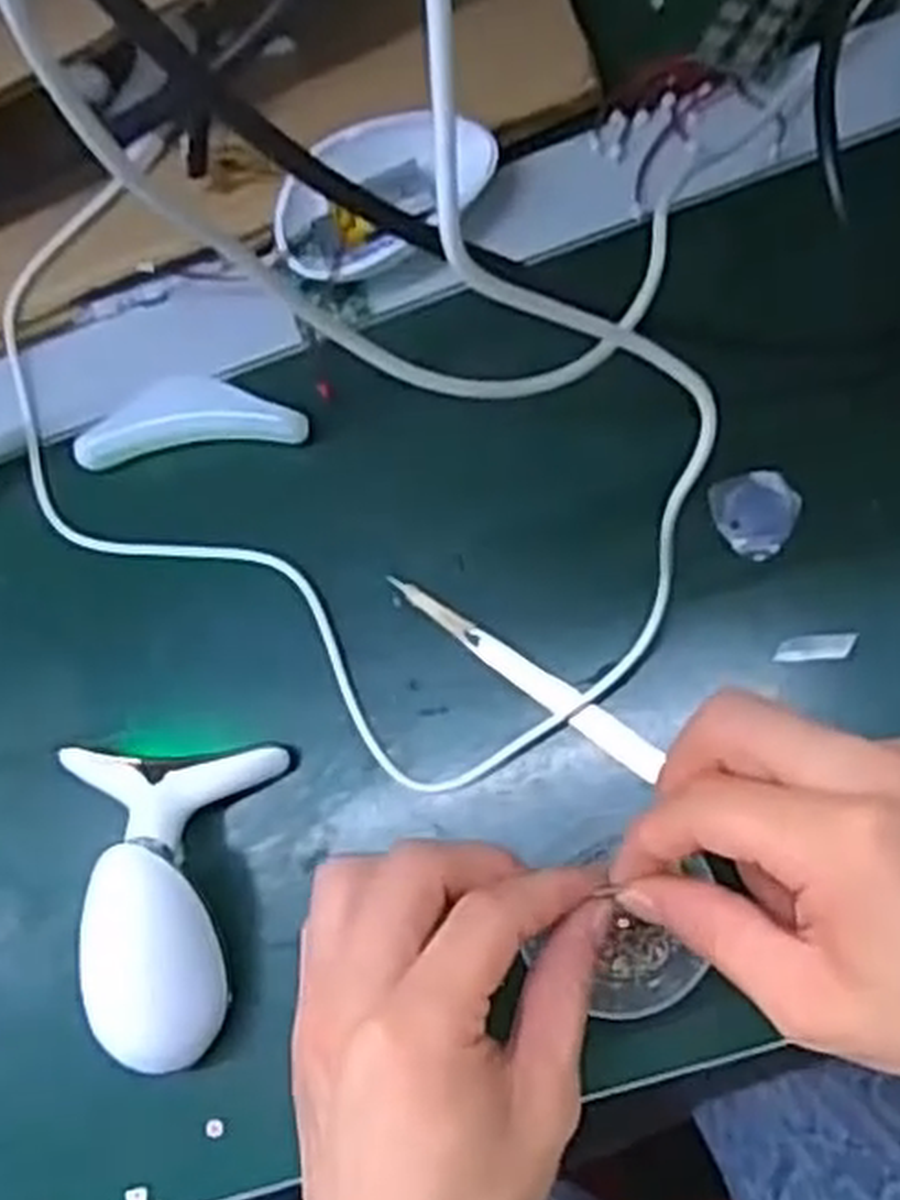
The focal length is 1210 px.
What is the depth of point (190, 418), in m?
0.450
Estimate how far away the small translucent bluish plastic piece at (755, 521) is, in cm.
43.5
